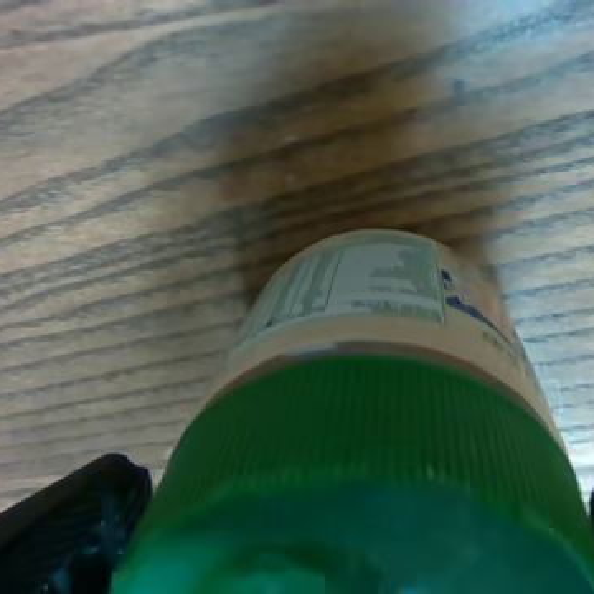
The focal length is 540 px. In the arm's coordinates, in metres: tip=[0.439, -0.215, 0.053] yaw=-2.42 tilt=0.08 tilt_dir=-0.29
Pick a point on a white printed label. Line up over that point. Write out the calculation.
White printed label: pixel (362, 286)
Where the gripper would land: (372, 347)
Gap right in the image ≈ -0.001 m
Gap up in the image ≈ 0.033 m
Image right, in the arm's axes = (cos(yaw), sin(yaw)) = (cos(-2.42), sin(-2.42)) = (-0.751, -0.661)
Image up, in the arm's axes = (-sin(yaw), cos(yaw)) = (0.661, -0.751)
Move = gap right · image right + gap up · image up = -0.001 · (-0.751, -0.661) + 0.033 · (0.661, -0.751) = (0.023, -0.024) m
Target = tip + move = (0.439, -0.215) + (0.023, -0.024) = (0.462, -0.239) m
Distance to move = √(0.023² + (-0.024)²) = 0.033 m
Lined up to begin with (within 0.02 m)? 0.033 ≥ 0.02, so no
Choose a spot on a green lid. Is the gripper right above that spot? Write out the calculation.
Green lid: pixel (365, 446)
Where the gripper would land: (372, 347)
Gap right in the image ≈ 0.002 m
Gap up in the image ≈ 0.028 m (measured parallel to the ground, though from here the point appears below the landing spot)
Image right, in the arm's axes = (cos(yaw), sin(yaw)) = (cos(-2.42), sin(-2.42)) = (-0.751, -0.661)
Image up, in the arm's axes = (-sin(yaw), cos(yaw)) = (0.661, -0.751)
Move = gap right · image right + gap up · image up = 0.002 · (-0.751, -0.661) + 0.028 · (0.661, -0.751) = (0.017, -0.022) m
Target = tip + move = (0.439, -0.215) + (0.017, -0.022) = (0.456, -0.237) m
Distance to move = √(0.017² + (-0.022)²) = 0.028 m
Lined up (within 0.02 m)? 0.028 ≥ 0.02, so no
